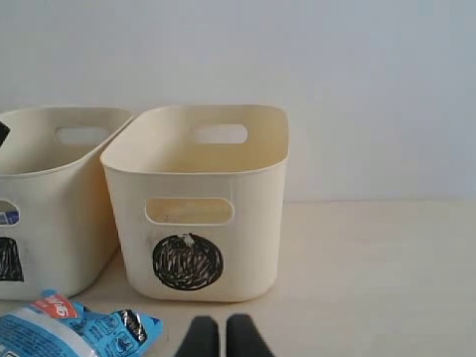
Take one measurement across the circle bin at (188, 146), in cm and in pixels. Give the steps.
Actual size ~ 15.7 cm
Edges: (112, 203), (282, 203)
Apparent size = 282 - 112 = 170 px
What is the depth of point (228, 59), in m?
0.606
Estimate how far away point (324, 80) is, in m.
0.614
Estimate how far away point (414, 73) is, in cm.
60.4
